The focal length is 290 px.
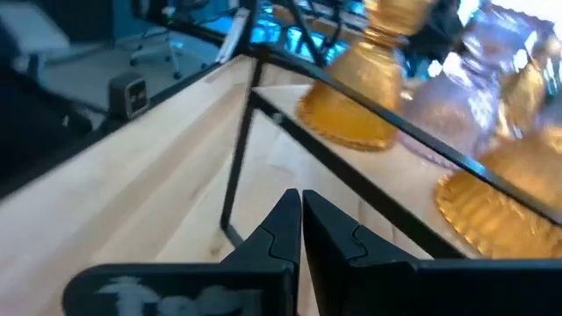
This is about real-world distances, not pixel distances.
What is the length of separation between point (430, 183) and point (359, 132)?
0.161 ft

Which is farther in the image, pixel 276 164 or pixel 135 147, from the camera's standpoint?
pixel 276 164

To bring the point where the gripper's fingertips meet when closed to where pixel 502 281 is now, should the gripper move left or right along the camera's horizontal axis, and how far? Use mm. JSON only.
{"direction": "right", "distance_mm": 17}

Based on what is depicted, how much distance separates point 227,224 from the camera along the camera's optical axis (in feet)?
0.931

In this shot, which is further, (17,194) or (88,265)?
(17,194)

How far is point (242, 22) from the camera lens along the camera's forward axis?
2.215 feet

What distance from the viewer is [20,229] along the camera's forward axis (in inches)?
8.93

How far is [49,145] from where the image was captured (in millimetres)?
309

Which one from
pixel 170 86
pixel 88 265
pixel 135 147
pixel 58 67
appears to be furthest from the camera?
pixel 58 67

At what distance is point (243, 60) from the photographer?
0.701 metres

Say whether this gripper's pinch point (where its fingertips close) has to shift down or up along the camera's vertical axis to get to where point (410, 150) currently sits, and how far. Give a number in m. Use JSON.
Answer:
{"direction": "up", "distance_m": 0.022}

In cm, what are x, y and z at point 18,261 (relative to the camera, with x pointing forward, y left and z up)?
(20.8, 19.2, -7.7)

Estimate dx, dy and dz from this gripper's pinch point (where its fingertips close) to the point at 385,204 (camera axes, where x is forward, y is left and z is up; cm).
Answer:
(3.2, -4.1, -0.5)

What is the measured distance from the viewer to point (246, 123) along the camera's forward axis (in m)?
0.219

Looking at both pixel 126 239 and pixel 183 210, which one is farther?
pixel 183 210

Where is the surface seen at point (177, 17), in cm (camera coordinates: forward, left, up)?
(75.8, 27.4, 36.8)

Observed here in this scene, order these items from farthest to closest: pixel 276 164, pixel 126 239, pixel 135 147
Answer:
pixel 276 164 > pixel 135 147 > pixel 126 239

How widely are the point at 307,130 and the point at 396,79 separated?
6.1 cm

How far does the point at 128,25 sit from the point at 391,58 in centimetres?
325.2

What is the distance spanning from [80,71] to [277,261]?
102.98 inches

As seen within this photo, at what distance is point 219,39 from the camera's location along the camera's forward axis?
2.455 feet

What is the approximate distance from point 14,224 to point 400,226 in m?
0.288

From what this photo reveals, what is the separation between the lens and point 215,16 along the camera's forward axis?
0.770m

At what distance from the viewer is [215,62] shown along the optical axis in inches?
25.10

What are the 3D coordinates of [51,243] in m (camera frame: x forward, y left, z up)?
(0.224, 0.181, -0.069)

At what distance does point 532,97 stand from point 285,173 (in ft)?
0.964

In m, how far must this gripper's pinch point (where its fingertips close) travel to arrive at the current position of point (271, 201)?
0.221
